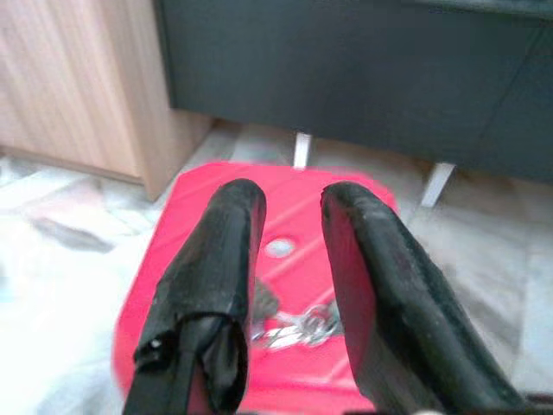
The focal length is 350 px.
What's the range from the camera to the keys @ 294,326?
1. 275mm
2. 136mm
1.
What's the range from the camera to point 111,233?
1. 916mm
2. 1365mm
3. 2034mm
1.
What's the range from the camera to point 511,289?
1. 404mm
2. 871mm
2.
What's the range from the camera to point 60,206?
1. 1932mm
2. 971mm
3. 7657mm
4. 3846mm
2.
